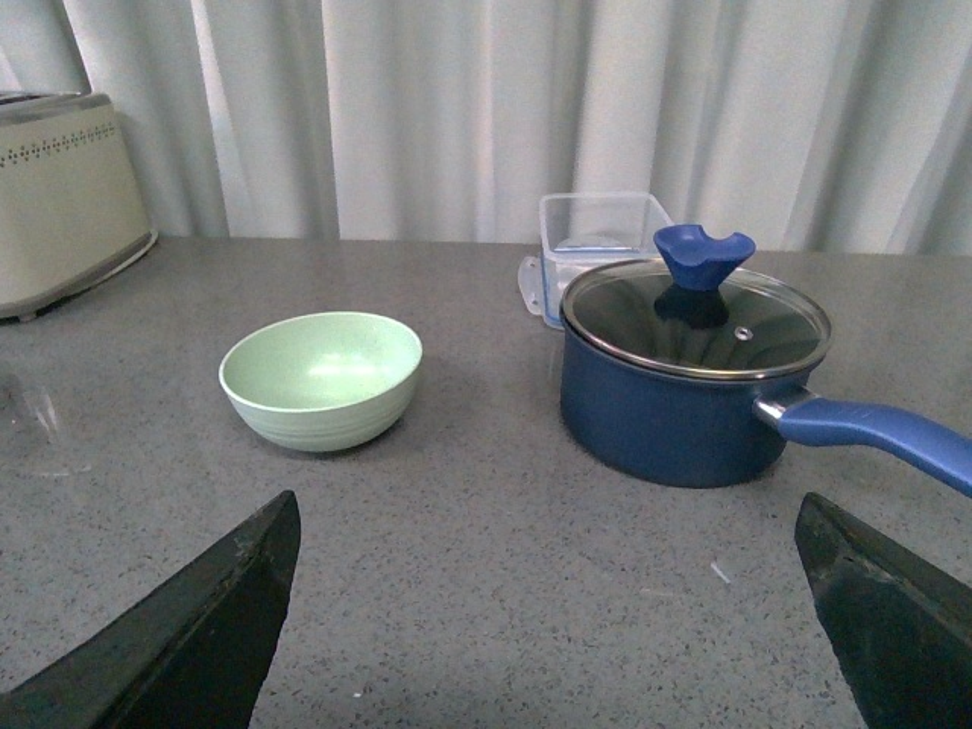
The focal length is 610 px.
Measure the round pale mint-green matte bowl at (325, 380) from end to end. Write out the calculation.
Actual size ≈ 12.5 cm
Edge pixels: (220, 381), (416, 381)
Size in pixels = 416 - 220 = 196 px
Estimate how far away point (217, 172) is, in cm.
76.9
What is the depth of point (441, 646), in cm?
28.5
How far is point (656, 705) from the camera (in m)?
0.26
